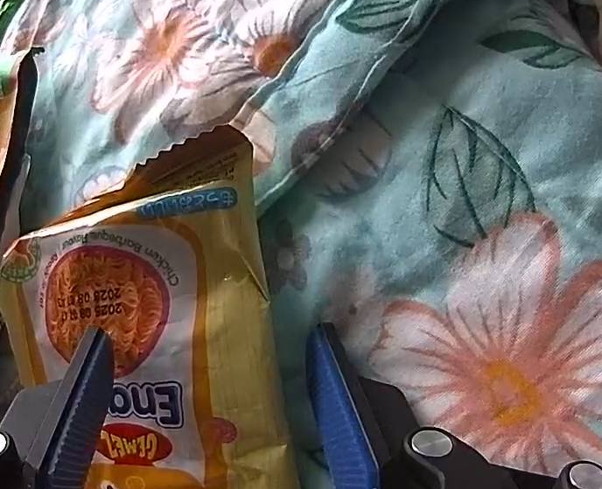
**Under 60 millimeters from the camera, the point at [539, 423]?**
no

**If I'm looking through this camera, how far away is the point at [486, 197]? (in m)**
approximately 0.107 meters

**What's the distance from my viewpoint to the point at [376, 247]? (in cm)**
approximately 11.9 centimeters

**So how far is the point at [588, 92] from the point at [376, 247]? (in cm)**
approximately 5.9 centimeters

